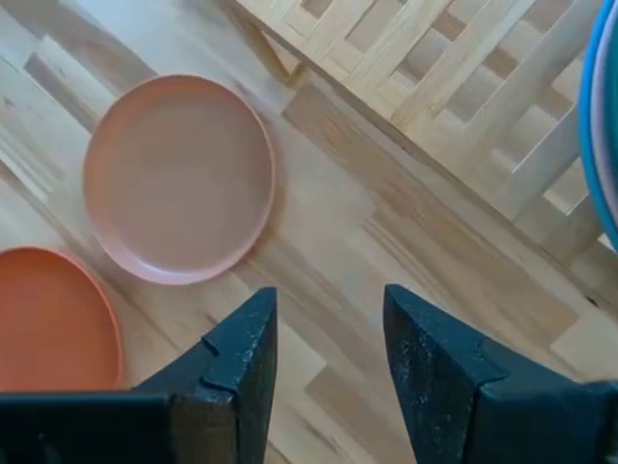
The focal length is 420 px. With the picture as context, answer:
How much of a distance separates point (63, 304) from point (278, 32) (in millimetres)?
346

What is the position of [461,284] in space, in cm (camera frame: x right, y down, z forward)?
(12.3, 4.2, 34.2)

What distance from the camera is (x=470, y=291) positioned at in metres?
0.341

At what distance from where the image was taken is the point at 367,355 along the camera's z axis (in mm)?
355

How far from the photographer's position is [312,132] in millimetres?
363

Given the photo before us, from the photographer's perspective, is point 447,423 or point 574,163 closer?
point 447,423

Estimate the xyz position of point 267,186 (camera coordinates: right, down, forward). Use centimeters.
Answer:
(-3.7, -4.0, 36.2)

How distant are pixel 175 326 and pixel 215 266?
71mm

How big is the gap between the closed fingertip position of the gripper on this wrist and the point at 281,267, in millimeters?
260

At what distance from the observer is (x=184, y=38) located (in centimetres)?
38.5

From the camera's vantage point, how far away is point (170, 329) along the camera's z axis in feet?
1.264

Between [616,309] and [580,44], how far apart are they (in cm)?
10.9

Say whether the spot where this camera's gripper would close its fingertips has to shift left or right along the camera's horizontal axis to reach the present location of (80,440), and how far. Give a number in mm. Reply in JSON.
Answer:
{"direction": "left", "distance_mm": 26}

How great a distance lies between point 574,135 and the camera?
6.83 inches

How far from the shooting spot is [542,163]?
0.176 metres

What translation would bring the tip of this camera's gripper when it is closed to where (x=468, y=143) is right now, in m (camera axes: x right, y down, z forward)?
(0.062, -0.057, 0.072)

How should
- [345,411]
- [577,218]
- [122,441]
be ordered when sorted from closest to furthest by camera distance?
1. [122,441]
2. [577,218]
3. [345,411]

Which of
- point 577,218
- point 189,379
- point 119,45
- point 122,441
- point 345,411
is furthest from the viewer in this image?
point 119,45

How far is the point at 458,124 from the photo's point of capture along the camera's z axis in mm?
182

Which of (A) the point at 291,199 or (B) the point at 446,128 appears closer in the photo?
(B) the point at 446,128

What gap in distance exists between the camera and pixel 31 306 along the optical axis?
15.85 inches

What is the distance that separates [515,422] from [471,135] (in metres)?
0.149

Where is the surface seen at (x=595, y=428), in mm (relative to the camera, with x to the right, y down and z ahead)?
(28, 19, 42)

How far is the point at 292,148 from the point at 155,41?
0.566 ft

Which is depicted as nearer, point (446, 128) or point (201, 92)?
point (446, 128)

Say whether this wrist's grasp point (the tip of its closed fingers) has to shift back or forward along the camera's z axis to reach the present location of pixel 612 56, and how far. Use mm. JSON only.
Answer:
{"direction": "forward", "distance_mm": 23}

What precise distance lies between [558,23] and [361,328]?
253mm
